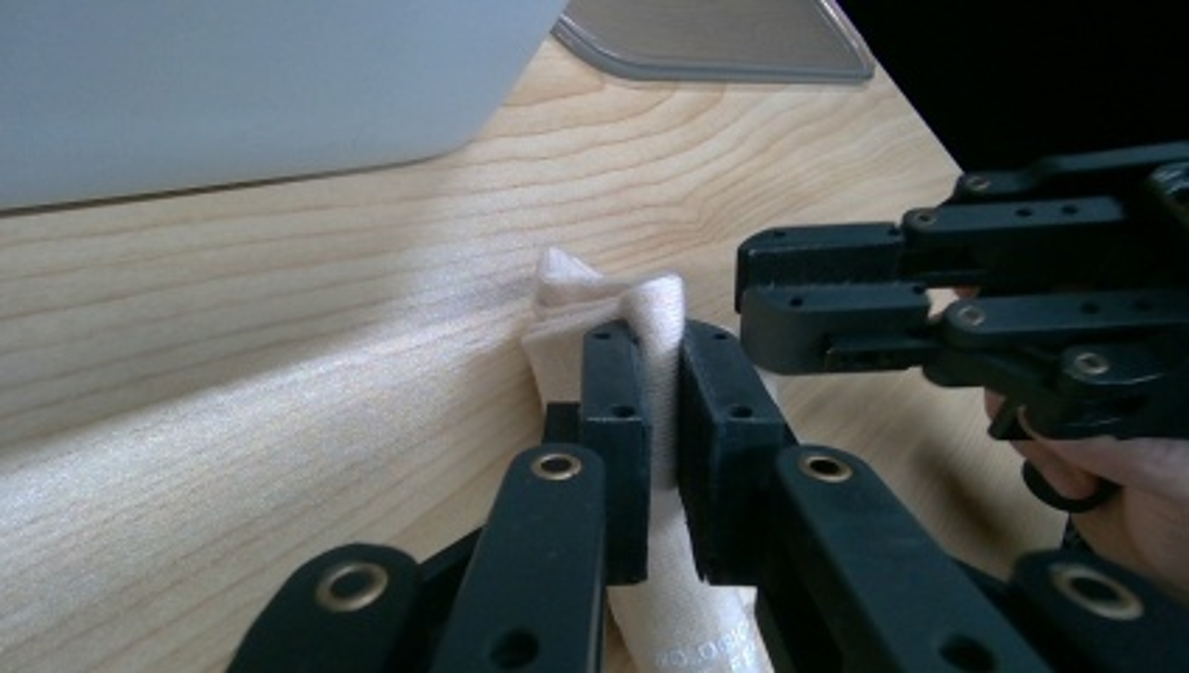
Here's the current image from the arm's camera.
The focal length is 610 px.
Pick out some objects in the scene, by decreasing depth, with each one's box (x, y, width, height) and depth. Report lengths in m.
1. gray metal tray: [552, 0, 323, 81]; 0.284 m
2. white plastic box: [0, 0, 564, 210]; 0.091 m

